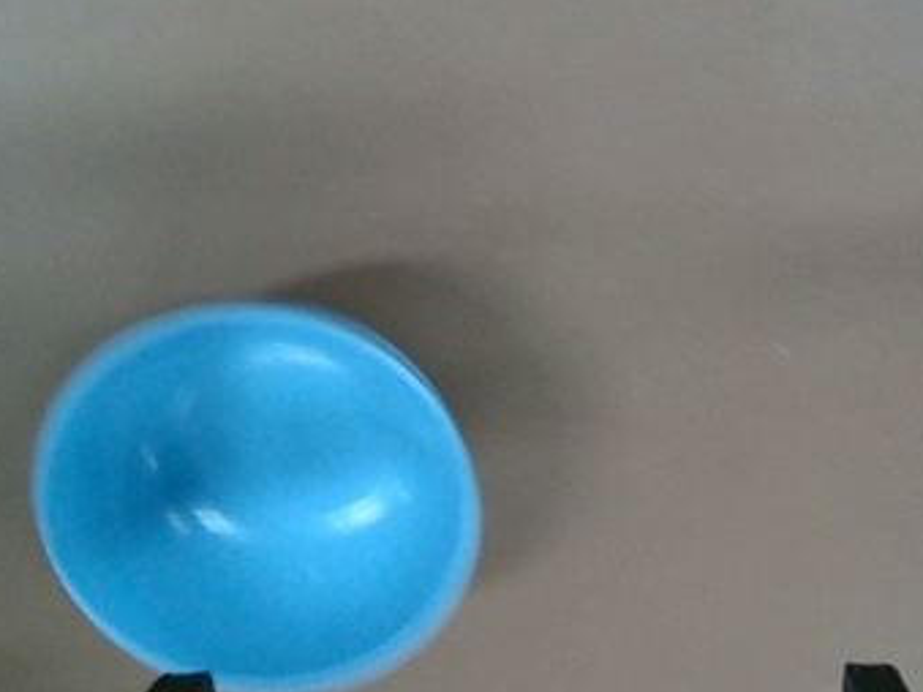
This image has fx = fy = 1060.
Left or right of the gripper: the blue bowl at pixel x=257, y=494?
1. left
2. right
1
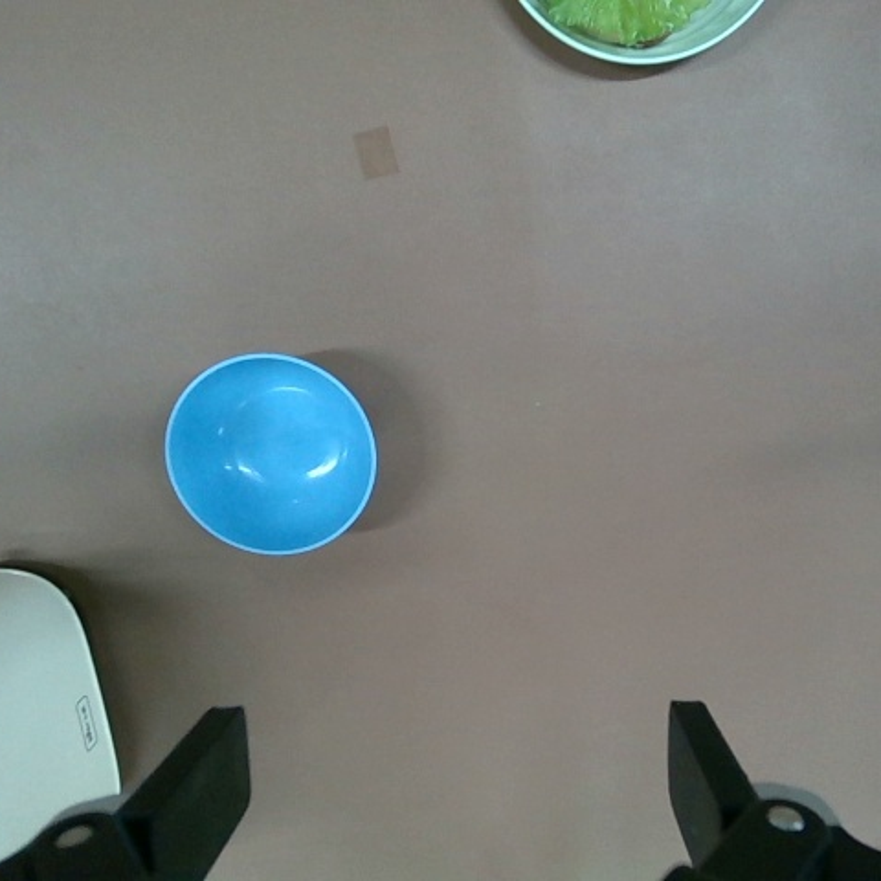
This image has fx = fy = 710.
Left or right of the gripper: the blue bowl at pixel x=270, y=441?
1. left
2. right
1
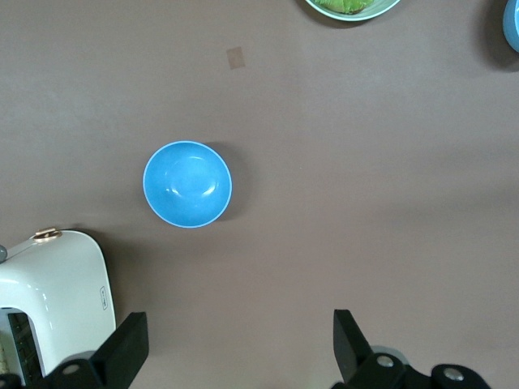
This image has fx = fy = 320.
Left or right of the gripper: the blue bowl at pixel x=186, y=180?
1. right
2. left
2
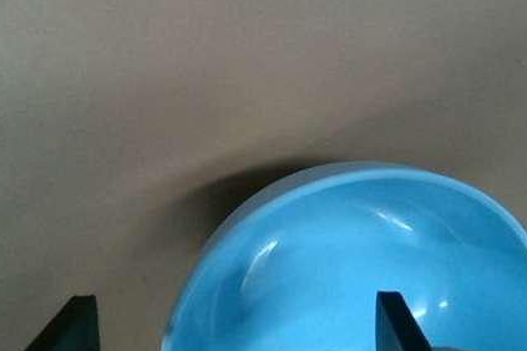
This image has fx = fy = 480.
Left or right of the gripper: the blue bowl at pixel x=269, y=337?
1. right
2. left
1
